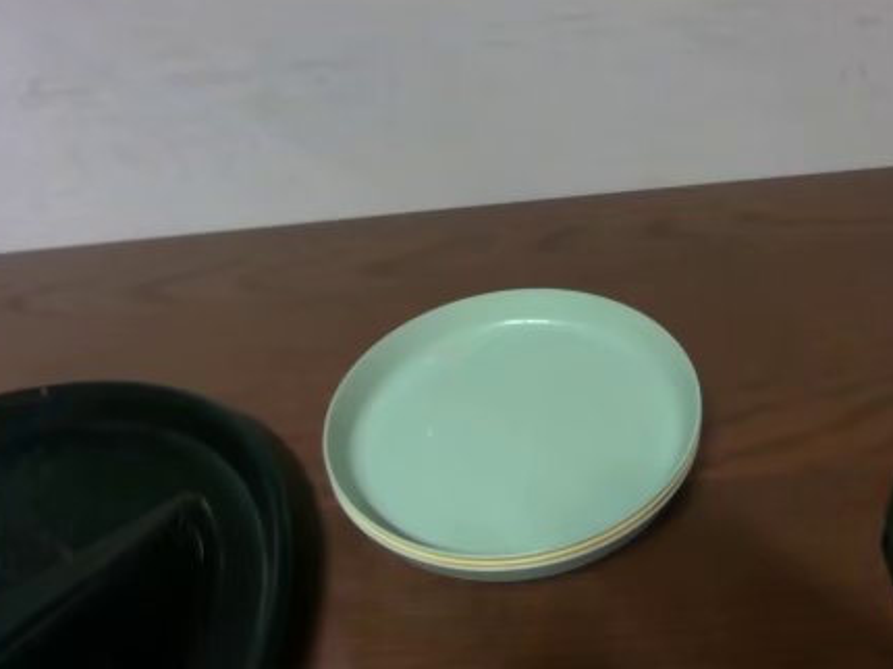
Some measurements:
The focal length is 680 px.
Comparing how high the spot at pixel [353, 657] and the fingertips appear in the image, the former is lower.
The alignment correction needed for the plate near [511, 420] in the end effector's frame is 1.2 cm left and 13.2 cm down.
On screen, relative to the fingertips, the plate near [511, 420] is higher.
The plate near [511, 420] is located 25.2 cm from the end effector's fingertips.
